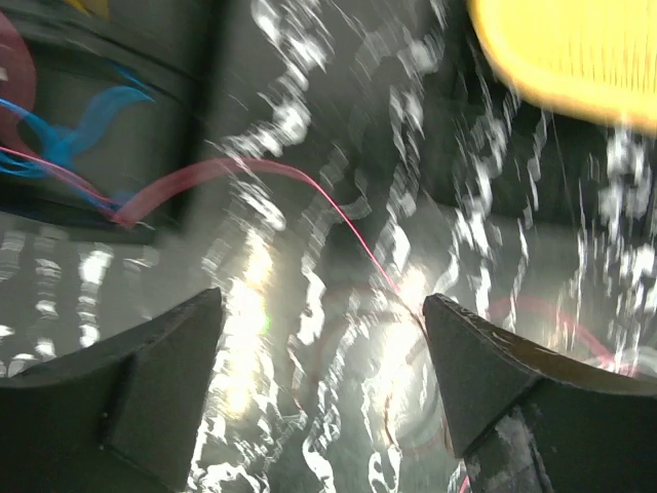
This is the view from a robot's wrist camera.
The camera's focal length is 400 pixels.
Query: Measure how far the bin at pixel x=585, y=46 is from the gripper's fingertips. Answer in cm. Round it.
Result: 23
